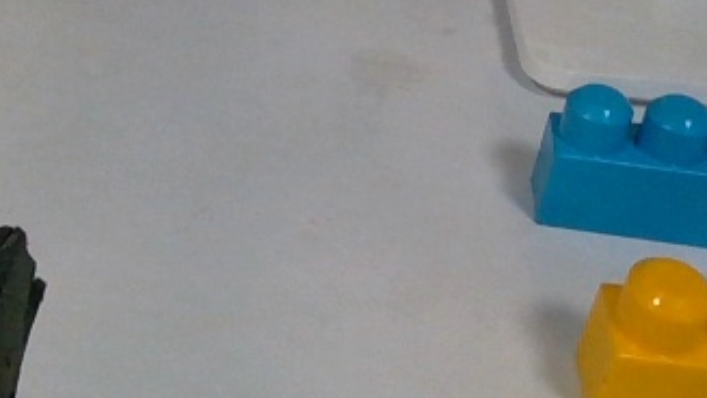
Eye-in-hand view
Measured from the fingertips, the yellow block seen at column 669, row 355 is 8 in away.
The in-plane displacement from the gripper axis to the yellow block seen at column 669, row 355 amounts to 4 in right and 5 in down.
